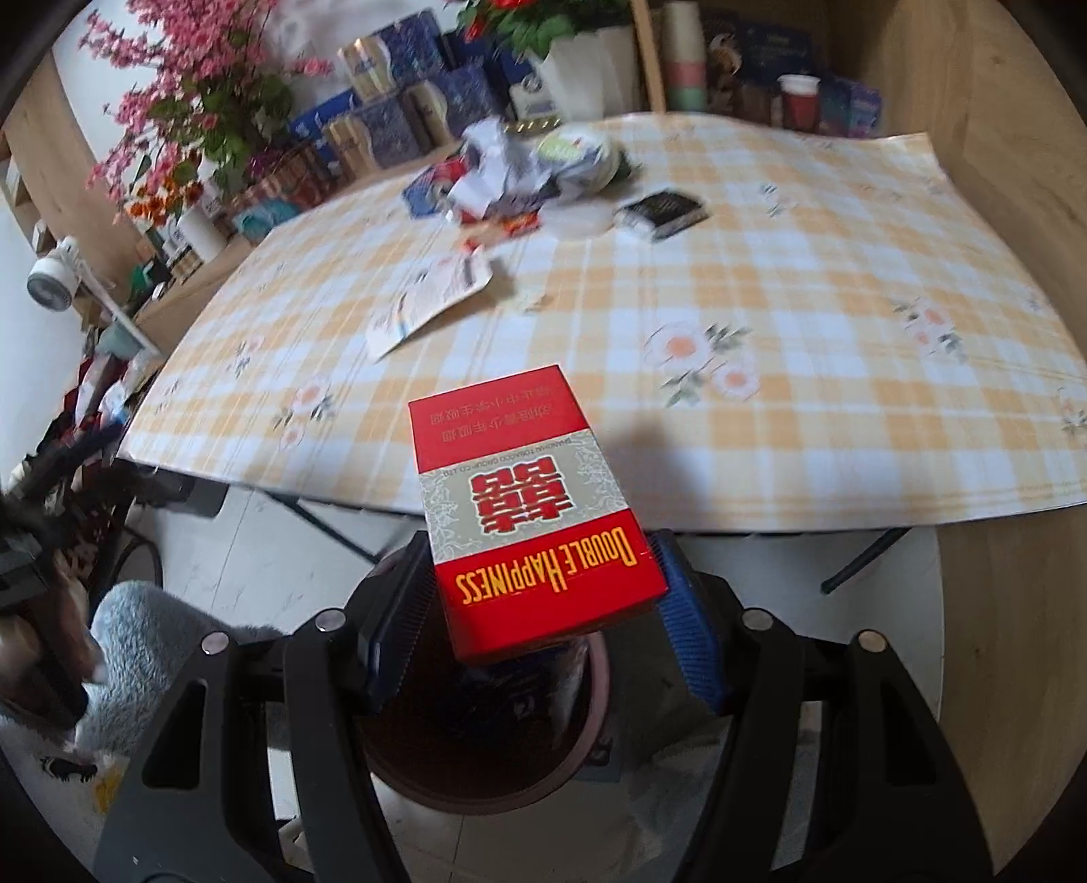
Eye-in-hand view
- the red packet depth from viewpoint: 4.1 inches
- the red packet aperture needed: 2.1 inches
